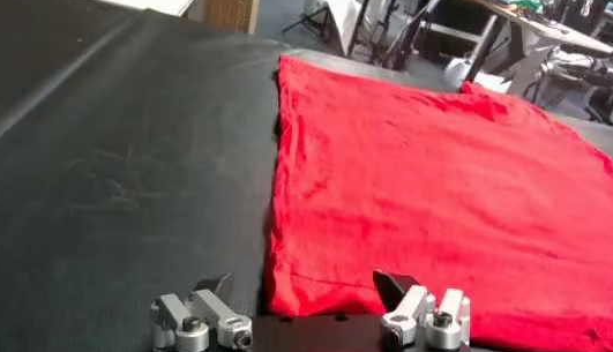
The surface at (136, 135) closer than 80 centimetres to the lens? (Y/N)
Y.
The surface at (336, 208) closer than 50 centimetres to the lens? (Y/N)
Y.
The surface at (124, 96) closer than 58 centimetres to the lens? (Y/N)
Y.
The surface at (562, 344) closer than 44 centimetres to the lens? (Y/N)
Y.
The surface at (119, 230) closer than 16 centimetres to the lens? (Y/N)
N.
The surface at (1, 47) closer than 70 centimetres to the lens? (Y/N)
Y.
